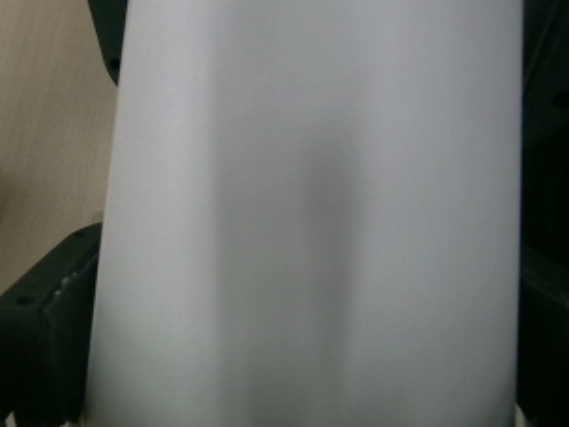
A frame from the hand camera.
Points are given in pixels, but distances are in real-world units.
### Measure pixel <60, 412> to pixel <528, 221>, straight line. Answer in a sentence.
The real-world distance between pixel <60, 412> and pixel <528, 221> is approximately 187 millimetres.

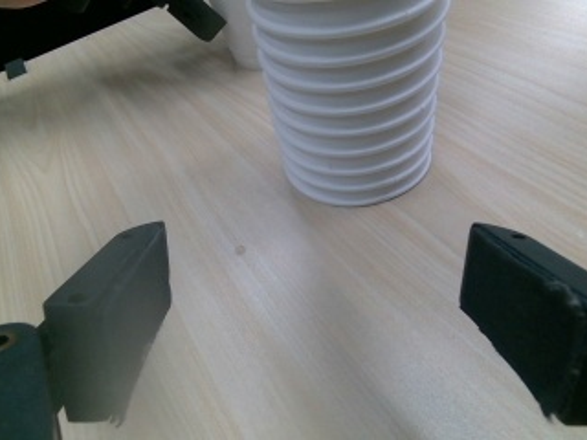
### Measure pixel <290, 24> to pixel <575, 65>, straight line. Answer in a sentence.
The real-world distance between pixel <290, 24> and pixel <575, 65> is approximately 224 millimetres.

